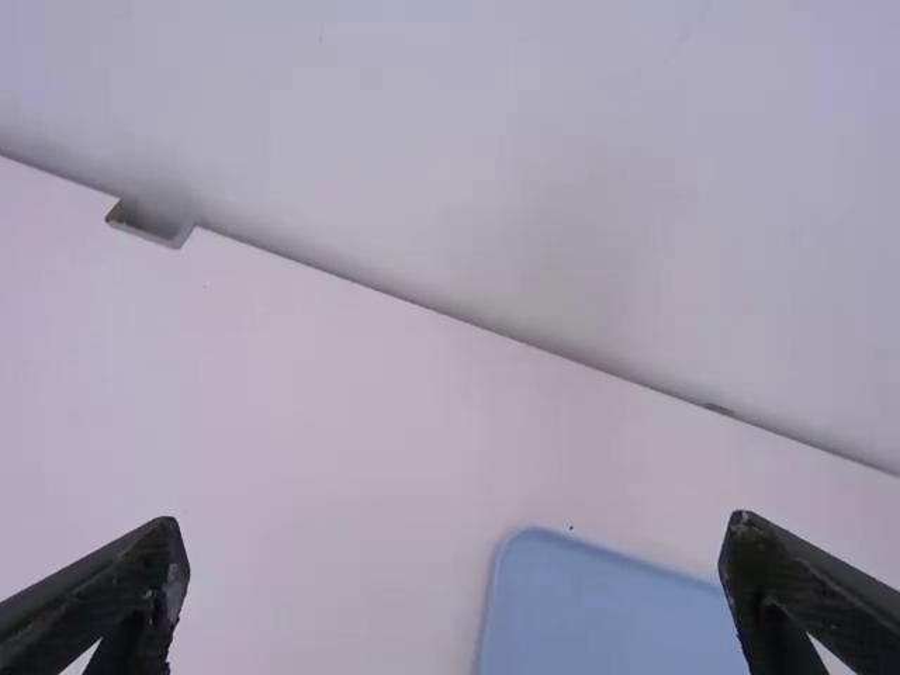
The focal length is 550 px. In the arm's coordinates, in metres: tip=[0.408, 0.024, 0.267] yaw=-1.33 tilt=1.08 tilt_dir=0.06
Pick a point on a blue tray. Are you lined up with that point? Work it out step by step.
Blue tray: at (577, 608)
Where the gripper would land if lowered straight down: (305, 669)
Gap right in the image: about 0.191 m
Gap up in the image: about 0.043 m
Image right, in the arm's axes = (cos(yaw), sin(yaw)) = (cos(-1.33), sin(-1.33)) = (0.238, -0.971)
Image up, in the arm's axes = (-sin(yaw), cos(yaw)) = (0.971, 0.238)
Move = gap right * image right + gap up * image up = 0.191 * (0.238, -0.971) + 0.043 * (0.971, 0.238) = (0.087, -0.175) m
Target = tip + move = (0.408, 0.024) + (0.087, -0.175) = (0.495, -0.151) m
Length of the move = sqrt(0.087^2 + (-0.175)^2) = 0.195 m
Lined up (within 0.02 m)? 0.195 >= 0.02, so no
